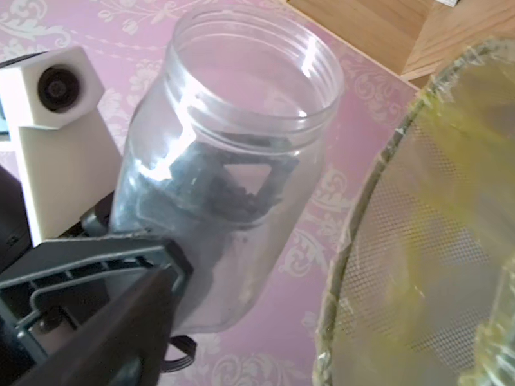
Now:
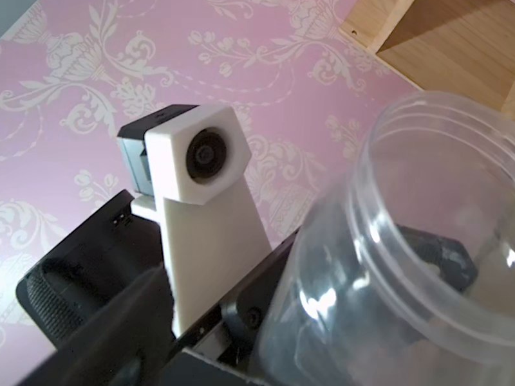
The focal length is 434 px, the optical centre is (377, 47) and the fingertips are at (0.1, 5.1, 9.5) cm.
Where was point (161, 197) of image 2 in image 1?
[15, 128]
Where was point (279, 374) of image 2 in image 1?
[123, 227]
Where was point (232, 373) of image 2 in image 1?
[83, 240]
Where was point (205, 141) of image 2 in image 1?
[57, 76]
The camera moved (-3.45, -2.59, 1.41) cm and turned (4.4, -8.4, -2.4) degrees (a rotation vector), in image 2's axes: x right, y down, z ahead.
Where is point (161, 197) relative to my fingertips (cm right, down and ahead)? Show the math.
Match in image 1: (15, 128)
Lens distortion: small, but non-square pixels can throw off triangulation
Depth by eye ≈ 17.3 cm
Right of the camera ≈ -8.7 cm
Down from the camera ≈ 5.6 cm
From the fingertips = (right, down, depth) - fingertips = (-8.7, 5.6, 17.3) - (0.1, 5.1, 9.5) = (-8.8, 0.5, 7.8) cm
Is that point where the fingertips would close? no
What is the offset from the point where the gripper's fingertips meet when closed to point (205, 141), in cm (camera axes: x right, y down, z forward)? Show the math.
Match in image 1: (57, 76)
Lens distortion: small, but non-square pixels can throw off triangulation
Depth by eye ≈ 18.2 cm
Right of the camera ≈ -7.2 cm
Down from the camera ≈ 3.7 cm
From the fingertips = (right, down, depth) - fingertips = (-7.2, 3.7, 18.2) - (0.1, 5.1, 9.5) = (-7.3, -1.4, 8.7) cm
Is that point where the fingertips would close? no
